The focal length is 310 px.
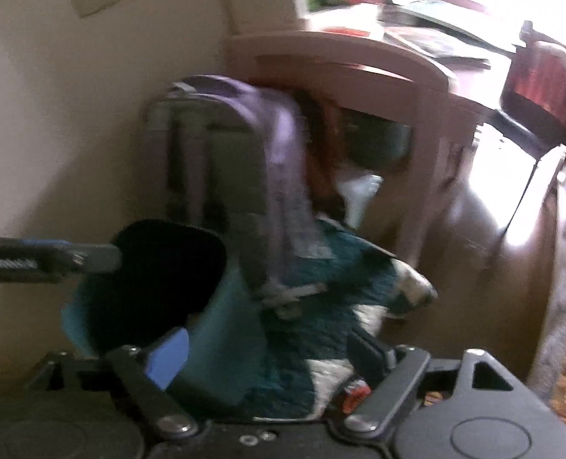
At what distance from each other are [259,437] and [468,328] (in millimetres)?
1077

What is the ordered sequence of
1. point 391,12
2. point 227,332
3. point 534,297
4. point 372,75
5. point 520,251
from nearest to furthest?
point 227,332 → point 372,75 → point 391,12 → point 534,297 → point 520,251

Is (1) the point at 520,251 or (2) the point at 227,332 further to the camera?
(1) the point at 520,251

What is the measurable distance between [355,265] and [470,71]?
500 mm

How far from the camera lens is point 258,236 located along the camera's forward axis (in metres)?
0.525

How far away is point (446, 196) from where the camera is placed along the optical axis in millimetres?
1269

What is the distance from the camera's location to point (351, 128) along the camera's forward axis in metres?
0.987

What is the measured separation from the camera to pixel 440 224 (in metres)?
1.174

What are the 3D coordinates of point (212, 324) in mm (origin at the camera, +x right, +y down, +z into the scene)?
(-78, 105, 336)

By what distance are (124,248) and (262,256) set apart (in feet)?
0.763

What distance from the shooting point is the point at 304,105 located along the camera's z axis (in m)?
0.596

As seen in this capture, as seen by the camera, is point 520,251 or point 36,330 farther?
point 520,251

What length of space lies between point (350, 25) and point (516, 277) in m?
1.048

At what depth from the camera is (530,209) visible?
3.783 ft

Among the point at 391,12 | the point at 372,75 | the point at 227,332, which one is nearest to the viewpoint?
the point at 227,332

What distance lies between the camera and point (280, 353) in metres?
0.572

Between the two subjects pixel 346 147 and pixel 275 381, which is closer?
pixel 275 381

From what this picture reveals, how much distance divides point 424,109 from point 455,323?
749 millimetres

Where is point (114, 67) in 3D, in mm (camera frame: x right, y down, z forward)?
(-312, -317, 482)

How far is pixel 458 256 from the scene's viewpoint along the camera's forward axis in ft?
3.510

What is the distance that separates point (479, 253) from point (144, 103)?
1203 mm

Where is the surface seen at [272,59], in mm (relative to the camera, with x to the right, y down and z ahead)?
(-19, -372, 617)

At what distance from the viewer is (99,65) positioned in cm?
45.7
